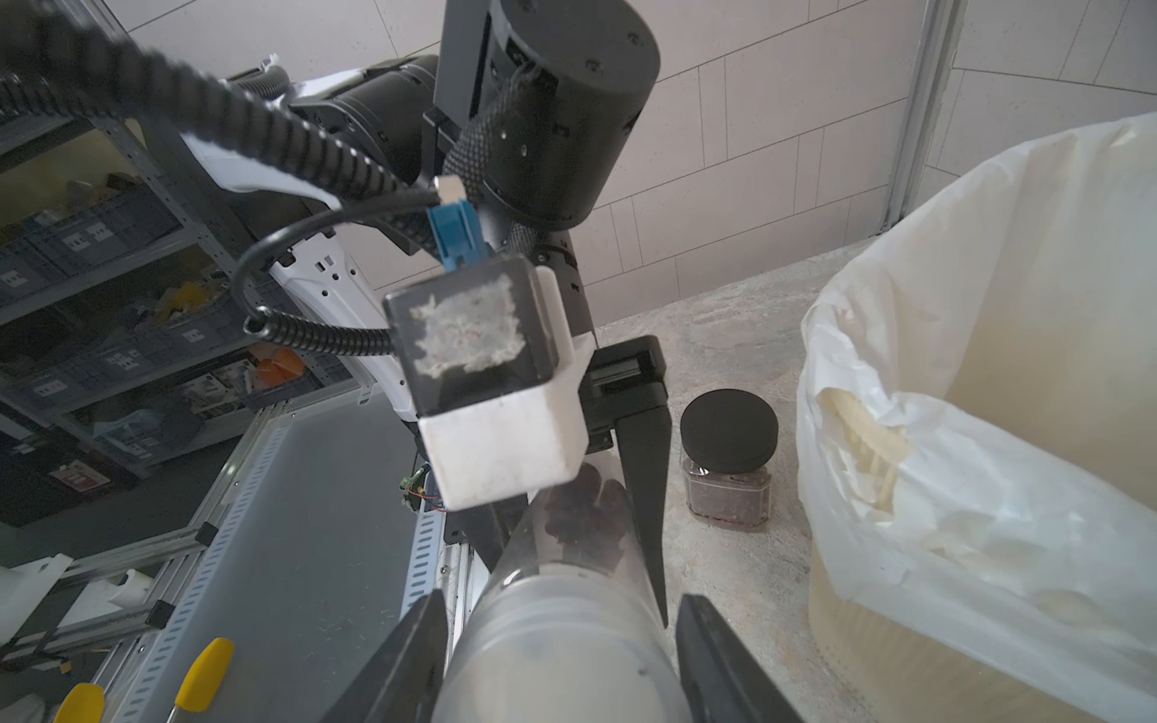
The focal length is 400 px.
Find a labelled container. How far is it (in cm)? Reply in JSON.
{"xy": [729, 425], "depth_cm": 38.4}
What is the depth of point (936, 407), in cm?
13.1
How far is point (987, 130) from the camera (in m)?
0.53
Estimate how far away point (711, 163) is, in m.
0.66
